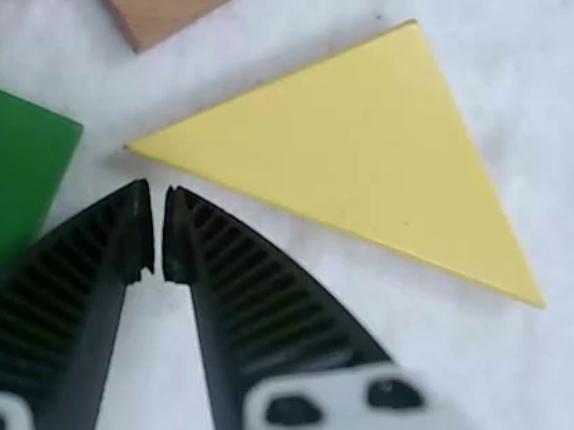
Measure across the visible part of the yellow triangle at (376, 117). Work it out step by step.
True size ≈ 4.9 cm
Edges: (334, 228), (414, 21)
Size in the image = sqrt((414 - 334)^2 + (228 - 21)^2) = 222 px
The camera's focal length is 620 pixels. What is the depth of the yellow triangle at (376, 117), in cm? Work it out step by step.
Distance from the camera = focal length * true size / size in the image = 620 * 4.9 / 222 = 13.7 cm
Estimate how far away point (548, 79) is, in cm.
14.5
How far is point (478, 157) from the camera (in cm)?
13.8
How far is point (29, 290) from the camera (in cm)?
9.9
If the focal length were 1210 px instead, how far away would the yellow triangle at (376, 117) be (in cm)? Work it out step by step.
Distance from the camera = focal length * true size / size in the image = 1210 * 4.9 / 222 = 26.7 cm
